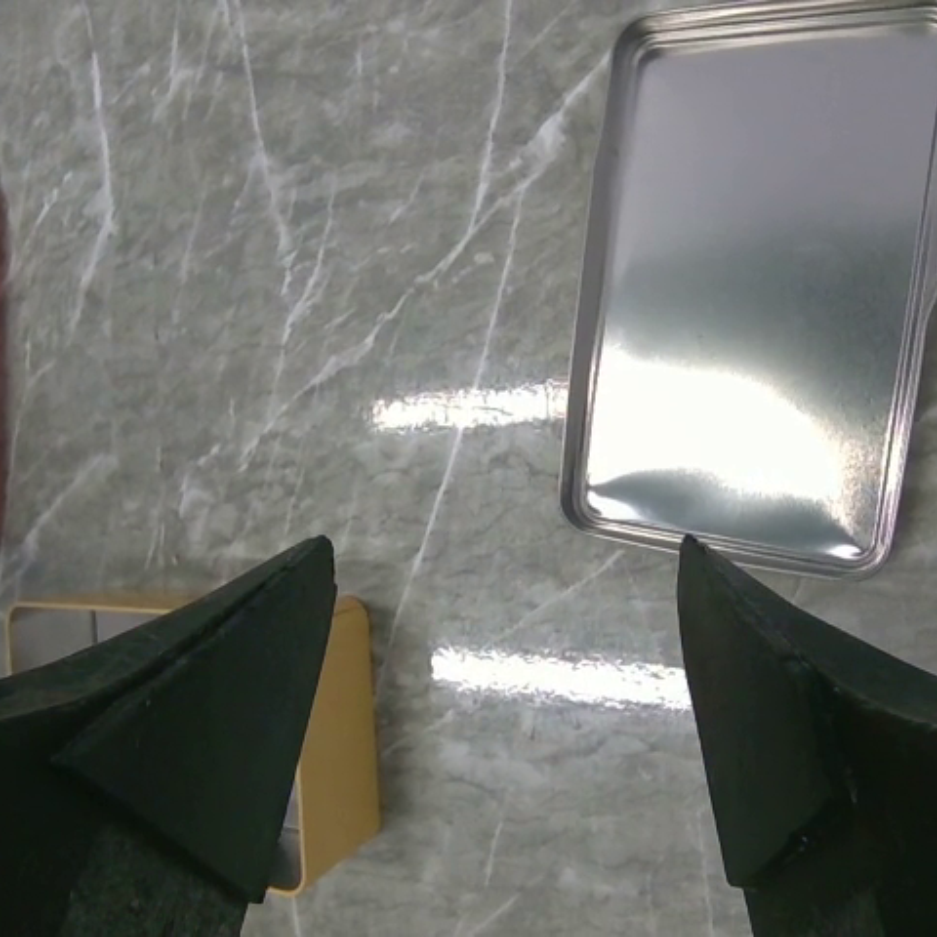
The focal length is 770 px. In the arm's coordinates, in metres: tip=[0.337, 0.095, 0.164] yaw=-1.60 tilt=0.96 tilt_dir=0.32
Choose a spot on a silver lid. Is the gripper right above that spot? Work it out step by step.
Silver lid: pixel (768, 291)
Going straight down, the gripper lands at: (698, 516)
Gap right in the image ≈ 0.025 m
Gap up in the image ≈ 0.082 m
Image right, in the arm's axes = (cos(yaw), sin(yaw)) = (cos(-1.60), sin(-1.60)) = (-0.029, -1.000)
Image up, in the arm's axes = (-sin(yaw), cos(yaw)) = (1.000, -0.029)
Move = gap right × image right + gap up × image up = 0.025 × (-0.029, -1.000) + 0.082 × (1.000, -0.029) = (0.081, -0.027) m
Target = tip + move = (0.337, 0.095) + (0.081, -0.027) = (0.418, 0.068) m
Length of the move = √(0.081² + (-0.027)²) = 0.085 m
Lined up (within 0.02 m)? 0.085 ≥ 0.02, so no
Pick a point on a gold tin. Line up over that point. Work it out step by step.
Gold tin: pixel (342, 760)
Going straight down, the gripper lands at: (698, 516)
Gap right in the image ≈ -0.146 m
Gap up in the image ≈ -0.107 m
Image right, in the arm's axes = (cos(yaw), sin(yaw)) = (cos(-1.60), sin(-1.60)) = (-0.029, -1.000)
Image up, in the arm's axes = (-sin(yaw), cos(yaw)) = (1.000, -0.029)
Move = gap right × image right + gap up × image up = -0.146 × (-0.029, -1.000) + (-0.107) × (1.000, -0.029) = (-0.103, 0.149) m
Target = tip + move = (0.337, 0.095) + (-0.103, 0.149) = (0.234, 0.244) m
Length of the move = √((-0.103)² + 0.149²) = 0.181 m
Lined up to begin with (within 0.02 m)? 0.181 ≥ 0.02, so no
